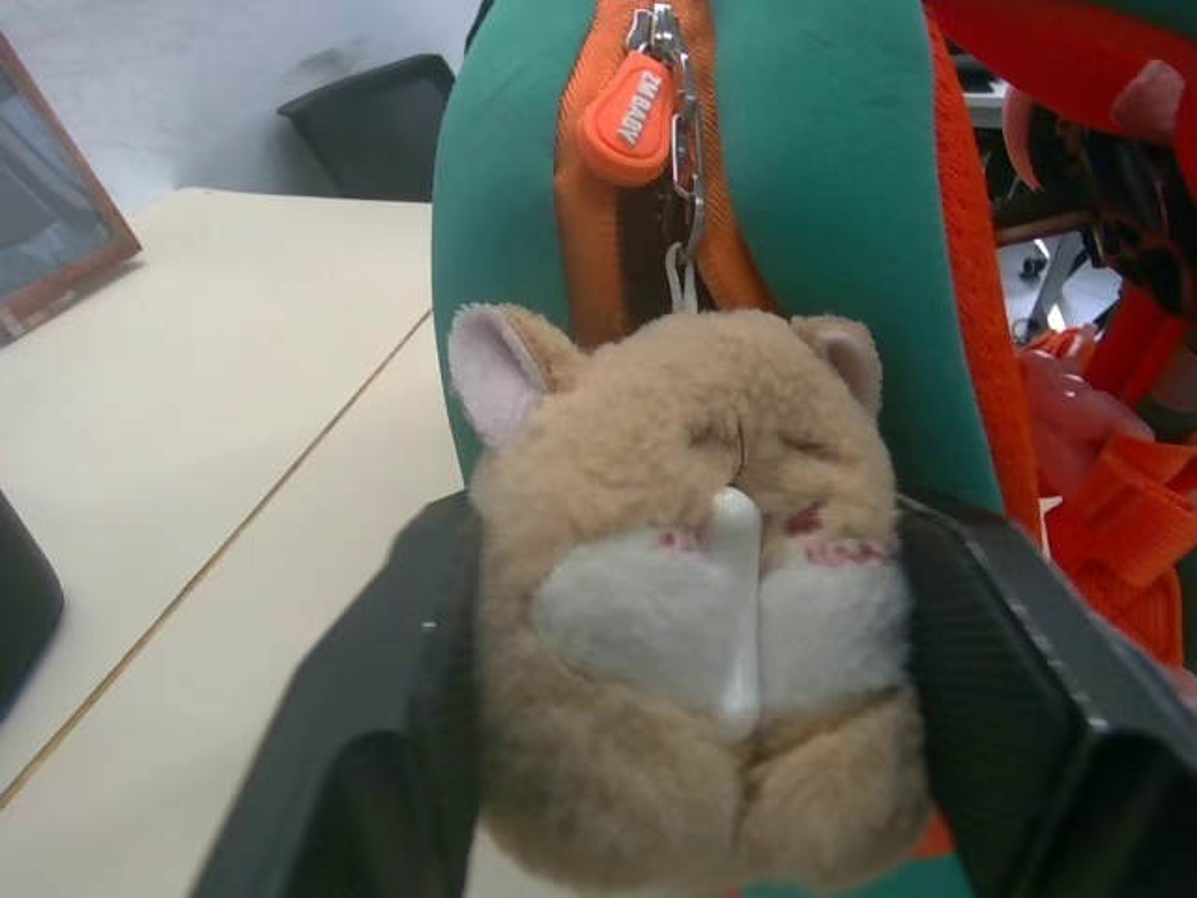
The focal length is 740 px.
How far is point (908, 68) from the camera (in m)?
0.09
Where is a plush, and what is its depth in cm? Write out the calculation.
Position in the image: (704, 728)
Endpoints: (478, 612), (903, 579)
Size in the image = √((903 − 478)² + (612 − 579)²) = 426 px
Actual size ≈ 4.4 cm
Depth = focal length × actual size / size in the image = 740 × 4.4 / 426 = 7.6 cm
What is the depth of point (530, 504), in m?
0.07
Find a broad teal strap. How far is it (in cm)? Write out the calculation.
Position in the image: (825, 83)
Endpoints: (760, 270), (945, 241)
Size in the image = √((945 − 760)² + (270 − 241)²) = 187 px
Actual size ≈ 2.2 cm
Depth = focal length × actual size / size in the image = 740 × 2.2 / 187 = 8.7 cm
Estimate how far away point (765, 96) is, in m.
0.10
